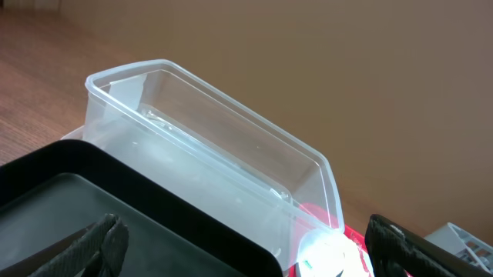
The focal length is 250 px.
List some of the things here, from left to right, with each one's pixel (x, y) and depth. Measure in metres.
black tray: [48, 194], 0.243 m
clear plastic container: [196, 141], 0.428 m
red plastic object: [319, 212], 0.318 m

